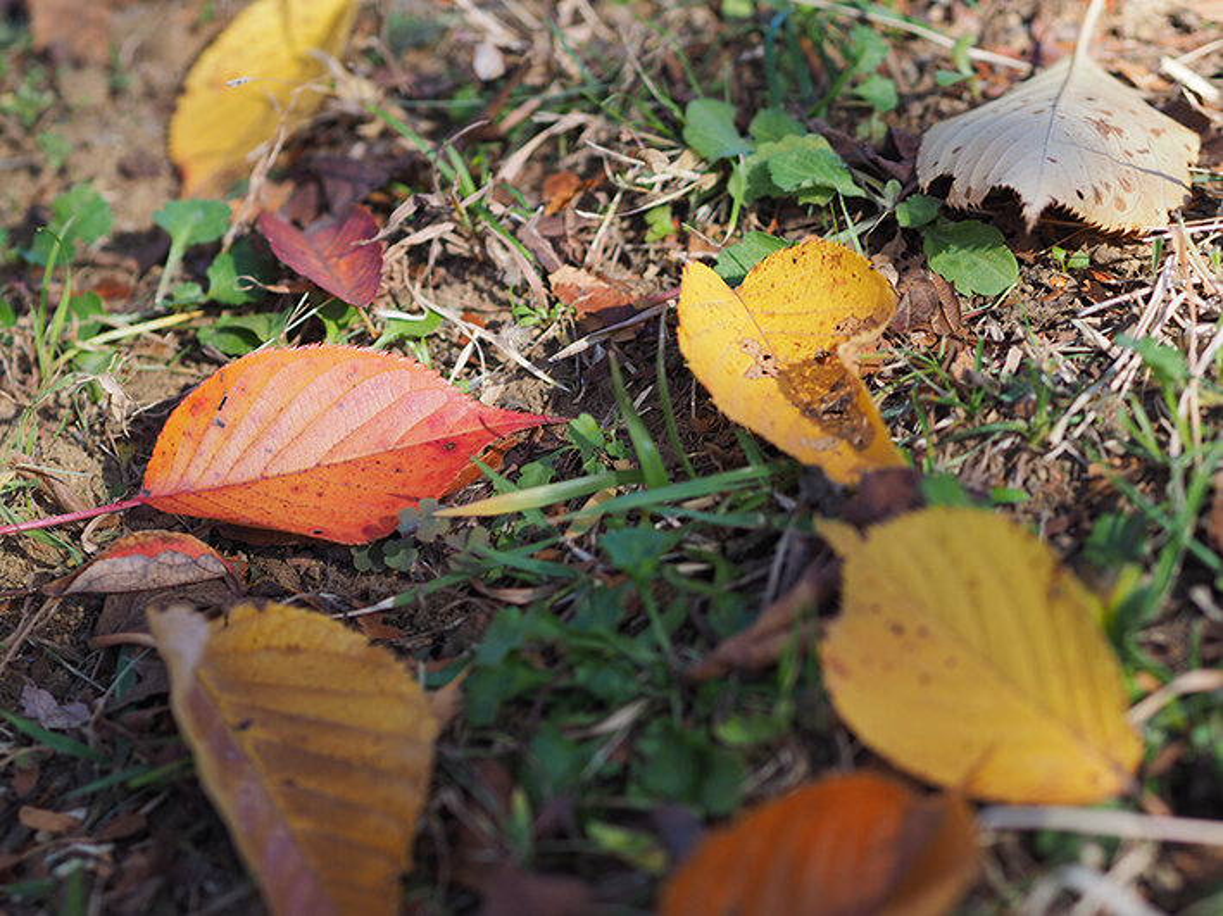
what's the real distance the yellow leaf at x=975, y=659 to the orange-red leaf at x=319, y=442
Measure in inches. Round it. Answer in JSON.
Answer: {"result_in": 6}
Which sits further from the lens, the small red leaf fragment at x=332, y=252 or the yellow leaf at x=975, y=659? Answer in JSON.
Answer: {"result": "small red leaf fragment"}
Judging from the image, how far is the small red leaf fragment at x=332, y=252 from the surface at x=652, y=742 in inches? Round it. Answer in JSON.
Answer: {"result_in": 7}
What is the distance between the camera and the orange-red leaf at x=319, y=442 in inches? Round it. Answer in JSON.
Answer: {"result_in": 12}
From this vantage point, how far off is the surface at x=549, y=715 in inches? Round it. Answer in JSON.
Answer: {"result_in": 10}
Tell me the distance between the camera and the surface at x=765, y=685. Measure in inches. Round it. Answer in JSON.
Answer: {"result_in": 10}
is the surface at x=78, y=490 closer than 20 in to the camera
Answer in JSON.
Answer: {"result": true}
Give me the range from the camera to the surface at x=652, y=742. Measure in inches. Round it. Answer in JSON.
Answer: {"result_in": 10}
